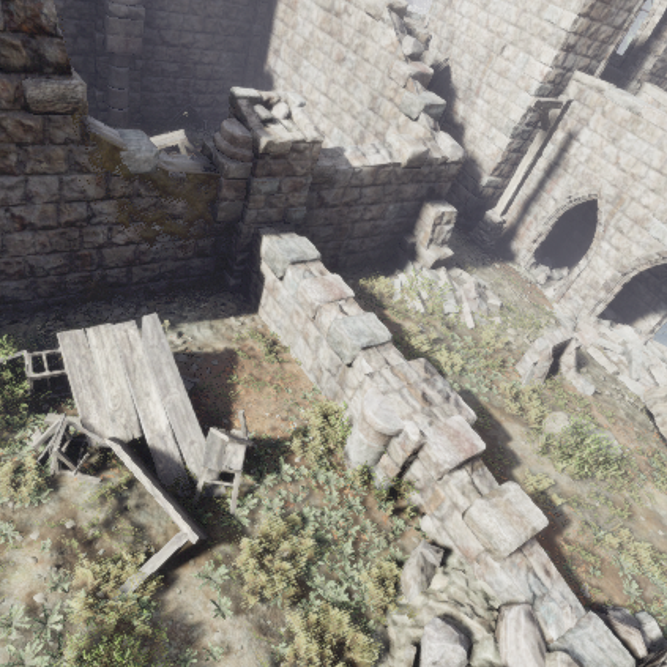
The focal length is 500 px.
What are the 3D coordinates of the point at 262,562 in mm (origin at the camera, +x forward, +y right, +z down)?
(6197, -890, 2811)

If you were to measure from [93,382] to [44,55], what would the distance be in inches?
172

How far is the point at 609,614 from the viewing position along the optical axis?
701 cm

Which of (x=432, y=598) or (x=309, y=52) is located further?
(x=309, y=52)

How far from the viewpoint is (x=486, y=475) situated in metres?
7.24

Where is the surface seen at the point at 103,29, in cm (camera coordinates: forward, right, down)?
(1414, -666, -877)

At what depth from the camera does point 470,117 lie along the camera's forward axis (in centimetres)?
1671

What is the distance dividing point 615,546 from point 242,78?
1747 cm

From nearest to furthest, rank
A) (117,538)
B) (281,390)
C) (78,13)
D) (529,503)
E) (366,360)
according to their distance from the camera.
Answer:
(117,538) → (529,503) → (366,360) → (281,390) → (78,13)

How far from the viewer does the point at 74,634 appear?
506 centimetres

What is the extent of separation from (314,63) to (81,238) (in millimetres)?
9907

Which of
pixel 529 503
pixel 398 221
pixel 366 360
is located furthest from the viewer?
pixel 398 221

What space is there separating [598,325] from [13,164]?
14528 millimetres

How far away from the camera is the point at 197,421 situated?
7293 millimetres

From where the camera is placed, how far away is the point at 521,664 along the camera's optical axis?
5734 mm

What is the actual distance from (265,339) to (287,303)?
82cm

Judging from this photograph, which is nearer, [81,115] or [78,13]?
[81,115]

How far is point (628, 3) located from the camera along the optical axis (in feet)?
45.3

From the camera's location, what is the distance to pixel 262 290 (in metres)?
10.1

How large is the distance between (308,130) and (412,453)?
6.04 m

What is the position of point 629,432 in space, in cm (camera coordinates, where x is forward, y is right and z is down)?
(1079, 610, 205)

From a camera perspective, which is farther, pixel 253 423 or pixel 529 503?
pixel 253 423

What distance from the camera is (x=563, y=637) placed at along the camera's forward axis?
611 cm
